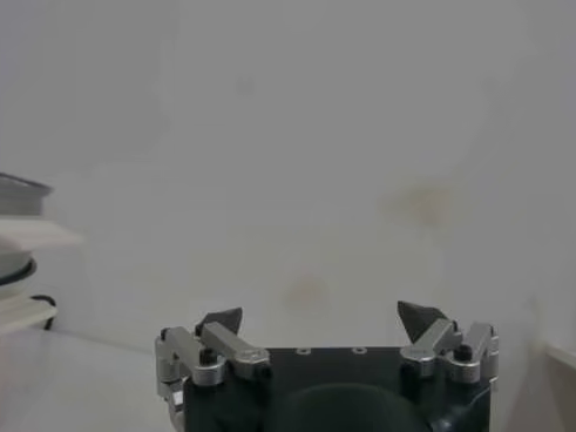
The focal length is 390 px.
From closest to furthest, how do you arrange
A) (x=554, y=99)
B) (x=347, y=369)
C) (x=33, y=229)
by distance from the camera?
1. (x=347, y=369)
2. (x=33, y=229)
3. (x=554, y=99)

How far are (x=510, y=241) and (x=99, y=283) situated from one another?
2.072 feet

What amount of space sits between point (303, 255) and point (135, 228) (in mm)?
257

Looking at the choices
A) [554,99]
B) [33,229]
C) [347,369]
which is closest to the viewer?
[347,369]

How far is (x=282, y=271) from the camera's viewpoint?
0.587m

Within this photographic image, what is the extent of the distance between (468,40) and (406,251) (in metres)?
0.339

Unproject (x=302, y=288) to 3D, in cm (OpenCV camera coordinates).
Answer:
(2.2, 11.0, 58.6)

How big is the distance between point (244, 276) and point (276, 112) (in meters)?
0.253

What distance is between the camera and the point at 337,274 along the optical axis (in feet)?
1.921

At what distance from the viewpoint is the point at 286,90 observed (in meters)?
0.590

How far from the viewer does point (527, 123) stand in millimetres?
580

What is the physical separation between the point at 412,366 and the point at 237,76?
1.757 feet

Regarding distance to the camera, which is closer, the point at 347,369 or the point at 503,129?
the point at 347,369

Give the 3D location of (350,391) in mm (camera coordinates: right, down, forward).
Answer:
(22, 61, 131)

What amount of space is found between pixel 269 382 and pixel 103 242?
1.719 ft

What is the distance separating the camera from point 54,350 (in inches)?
20.39

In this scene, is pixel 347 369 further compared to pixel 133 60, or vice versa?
pixel 133 60

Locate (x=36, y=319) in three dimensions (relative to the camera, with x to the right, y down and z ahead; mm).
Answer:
(-185, 77, 290)

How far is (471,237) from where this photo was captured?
1.905ft

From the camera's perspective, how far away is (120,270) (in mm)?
591

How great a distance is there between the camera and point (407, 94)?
585 mm

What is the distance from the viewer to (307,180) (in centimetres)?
58.7

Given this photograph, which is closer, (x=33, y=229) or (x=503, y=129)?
(x=33, y=229)
